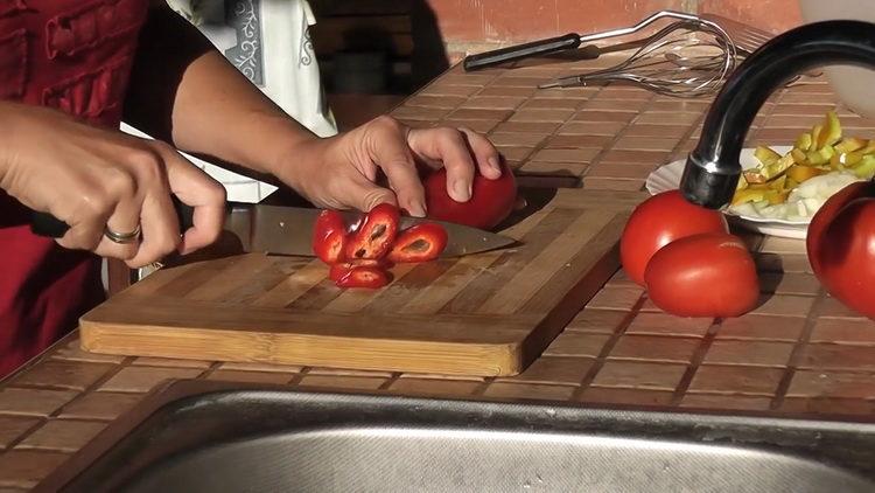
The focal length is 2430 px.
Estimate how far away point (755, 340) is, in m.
1.44
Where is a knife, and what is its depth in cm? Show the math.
Position in the image: (296, 228)
Edge pixels: (34, 217), (513, 242)
Apparent span = sqrt((513 - 34)^2 + (242 - 217)^2) = 480 px
True span: about 31.7 cm
Distance = focal length * true span / apparent span = 2430 * 31.7 / 480 = 160.5 cm
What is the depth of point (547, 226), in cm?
164.5
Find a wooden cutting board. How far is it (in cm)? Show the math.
Position in the image: (389, 316)
Edge pixels: (81, 334), (617, 264)
Apparent span = sqrt((617 - 81)^2 + (334 - 264)^2) = 541 px
True span: about 33.1 cm
Distance = focal length * true span / apparent span = 2430 * 33.1 / 541 = 148.7 cm
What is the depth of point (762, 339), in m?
1.44
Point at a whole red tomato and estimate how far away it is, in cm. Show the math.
Position in the image: (704, 277)
Edge pixels: (644, 276), (756, 277)
Apparent span = sqrt((756 - 644)^2 + (277 - 276)^2) = 112 px
True span: about 6.8 cm
Distance = focal length * true span / apparent span = 2430 * 6.8 / 112 = 147.5 cm
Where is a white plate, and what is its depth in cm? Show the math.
Position in the image: (743, 221)
Edge pixels: (657, 168), (807, 227)
Apparent span = sqrt((807 - 657)^2 + (227 - 168)^2) = 161 px
True span: about 11.2 cm
Distance = focal length * true span / apparent span = 2430 * 11.2 / 161 = 169.0 cm
